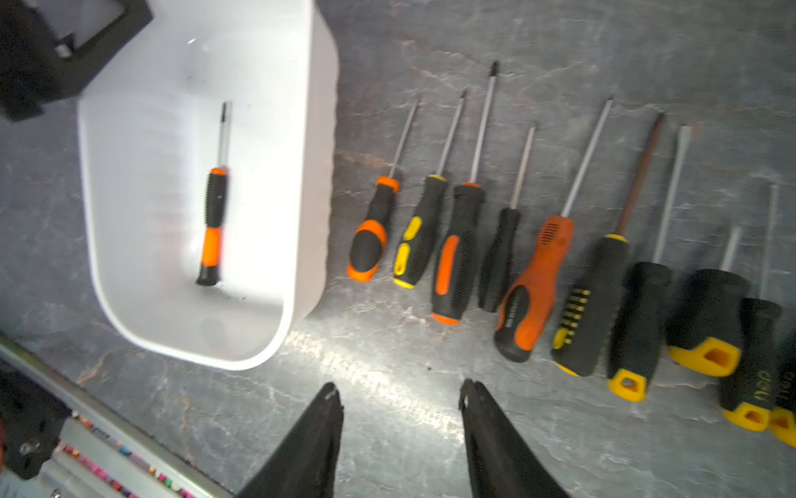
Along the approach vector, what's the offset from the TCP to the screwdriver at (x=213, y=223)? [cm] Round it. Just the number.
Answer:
16
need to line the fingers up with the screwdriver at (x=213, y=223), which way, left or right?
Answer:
left
